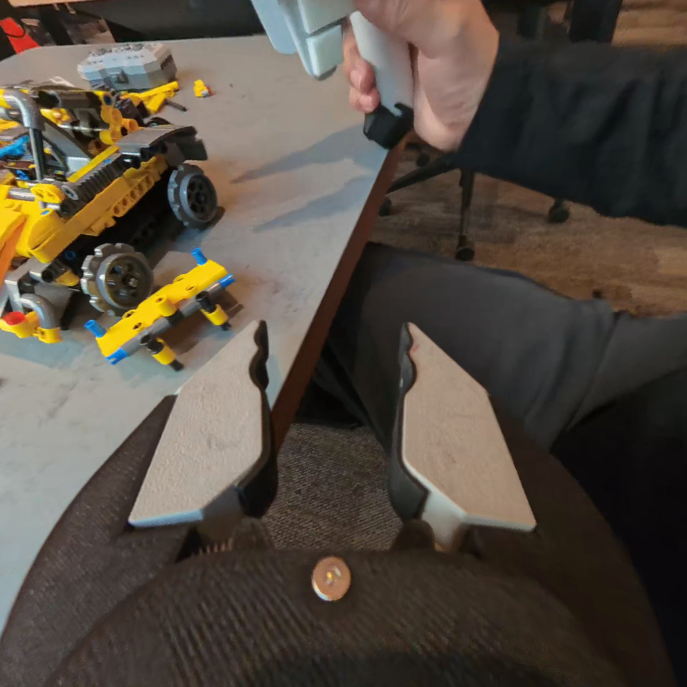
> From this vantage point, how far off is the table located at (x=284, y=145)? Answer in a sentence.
The camera is separated from the table located at (x=284, y=145) by 0.295 m.
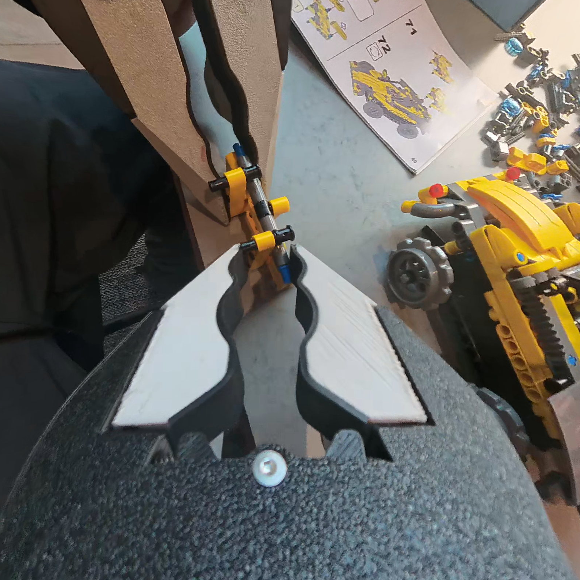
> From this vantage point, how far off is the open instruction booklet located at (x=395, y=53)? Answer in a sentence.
The camera is separated from the open instruction booklet located at (x=395, y=53) by 0.226 m.
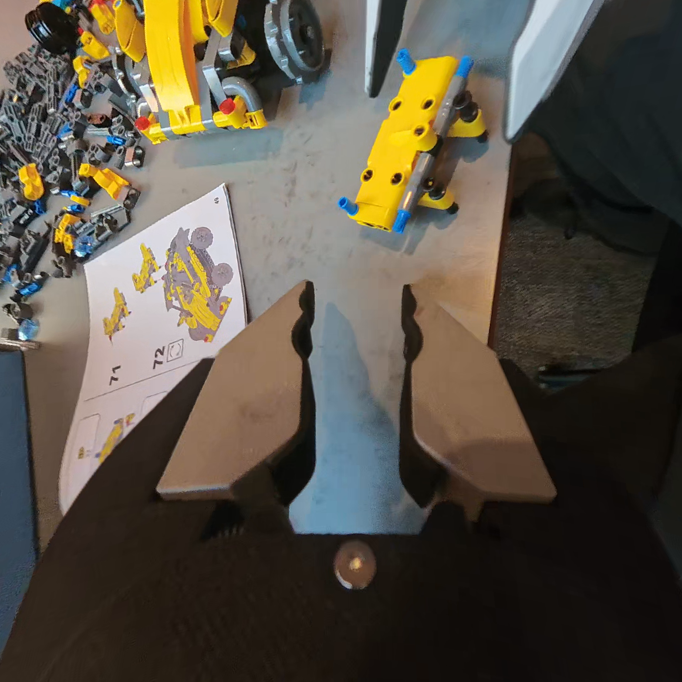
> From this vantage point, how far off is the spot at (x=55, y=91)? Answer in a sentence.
The camera is separated from the spot at (x=55, y=91) by 0.299 m.
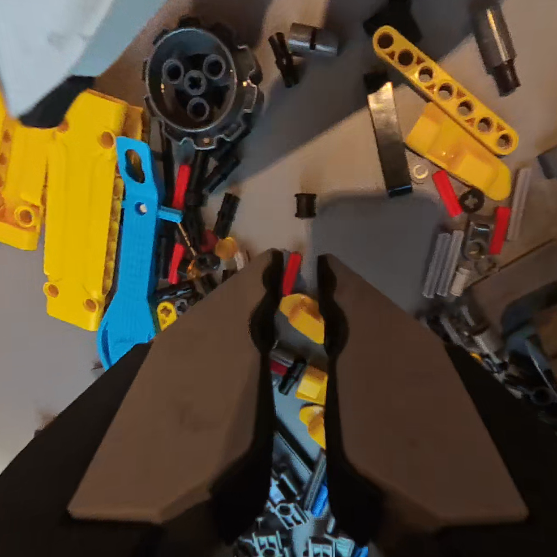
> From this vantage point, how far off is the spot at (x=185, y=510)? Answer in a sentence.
The camera is separated from the spot at (x=185, y=510) by 0.064 m.
